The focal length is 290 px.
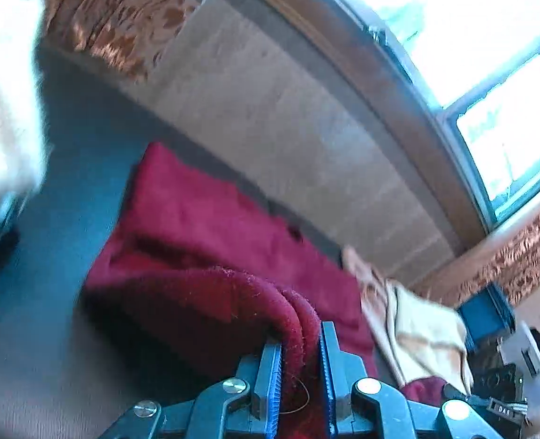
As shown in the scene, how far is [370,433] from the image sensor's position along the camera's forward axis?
2.27 inches

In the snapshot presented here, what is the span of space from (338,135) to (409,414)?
0.765 m

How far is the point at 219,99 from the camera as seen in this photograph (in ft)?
2.171

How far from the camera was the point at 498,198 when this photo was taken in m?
1.094

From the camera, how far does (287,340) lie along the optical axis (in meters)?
0.099

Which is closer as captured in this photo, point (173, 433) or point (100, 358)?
point (173, 433)

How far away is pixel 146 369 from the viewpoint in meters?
0.218

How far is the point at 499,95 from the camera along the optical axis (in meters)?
0.798

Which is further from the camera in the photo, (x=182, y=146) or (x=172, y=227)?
(x=182, y=146)

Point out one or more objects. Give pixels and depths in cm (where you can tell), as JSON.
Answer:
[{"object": "black bench", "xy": [47, 347]}, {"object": "garment", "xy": [230, 244], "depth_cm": 36.4}]

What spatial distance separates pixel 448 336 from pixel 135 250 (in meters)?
0.720

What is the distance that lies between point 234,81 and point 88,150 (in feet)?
1.334

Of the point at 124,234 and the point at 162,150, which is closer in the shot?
the point at 124,234

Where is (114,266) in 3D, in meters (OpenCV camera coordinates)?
(-0.157, 0.042, 0.261)

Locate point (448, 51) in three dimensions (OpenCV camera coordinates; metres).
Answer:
(0.565, -0.586, 0.723)

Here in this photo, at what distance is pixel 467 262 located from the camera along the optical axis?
0.986 meters

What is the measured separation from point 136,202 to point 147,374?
0.188m

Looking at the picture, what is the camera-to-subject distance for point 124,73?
448mm
